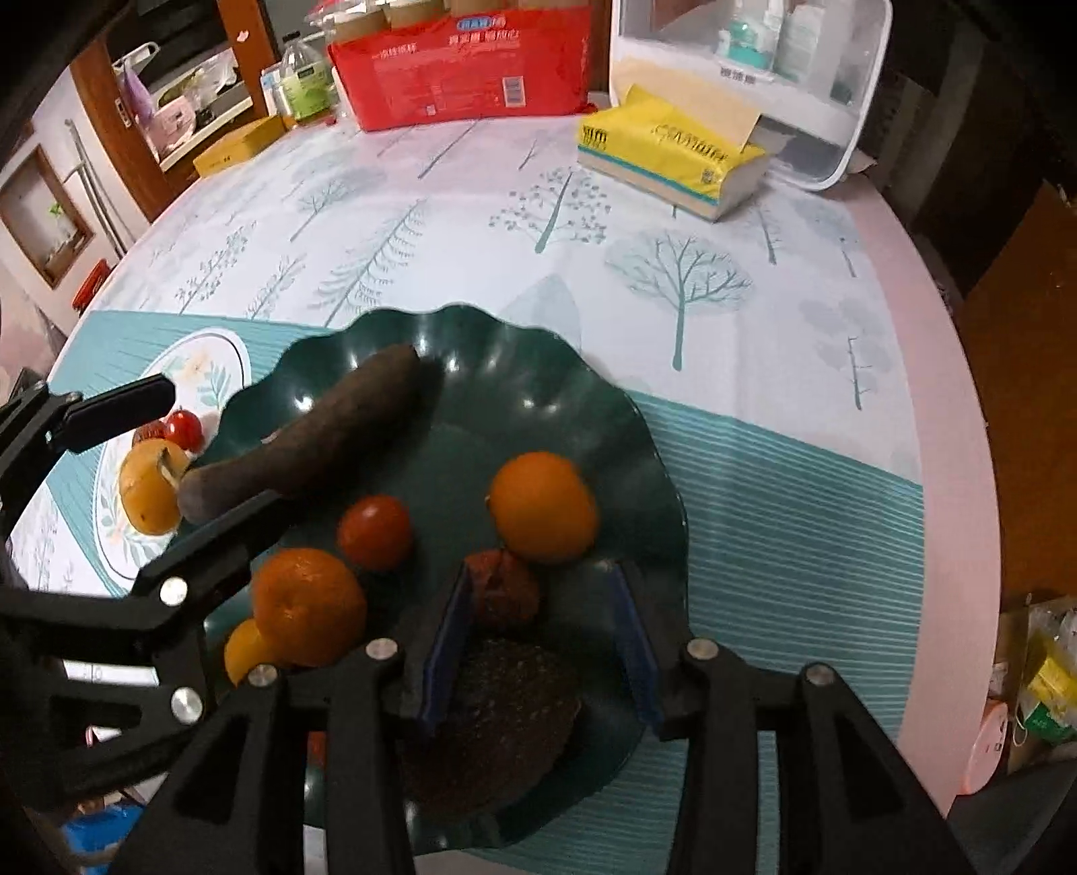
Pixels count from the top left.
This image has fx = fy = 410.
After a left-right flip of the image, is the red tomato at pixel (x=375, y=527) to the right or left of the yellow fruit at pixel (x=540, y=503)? right
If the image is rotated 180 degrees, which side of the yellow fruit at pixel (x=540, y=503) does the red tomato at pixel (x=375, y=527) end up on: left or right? right
